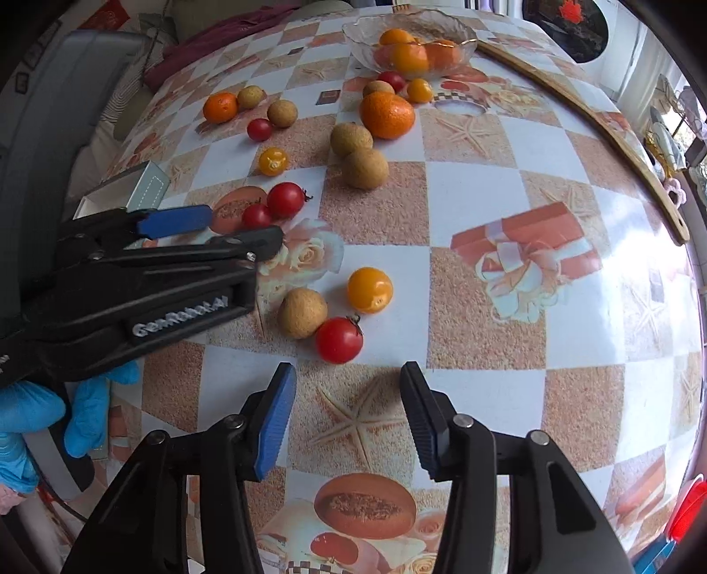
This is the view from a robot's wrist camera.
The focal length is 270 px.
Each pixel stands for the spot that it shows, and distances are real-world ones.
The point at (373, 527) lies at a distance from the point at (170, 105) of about 22.8 inches.
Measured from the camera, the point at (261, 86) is 9.0 inches away.
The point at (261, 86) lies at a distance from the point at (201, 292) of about 11.5 inches.
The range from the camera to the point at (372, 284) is 4.9 inches.
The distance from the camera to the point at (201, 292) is 3.1 inches.
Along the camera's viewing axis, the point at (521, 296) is 4.8 inches out.
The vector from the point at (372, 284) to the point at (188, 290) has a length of 3.1 inches.
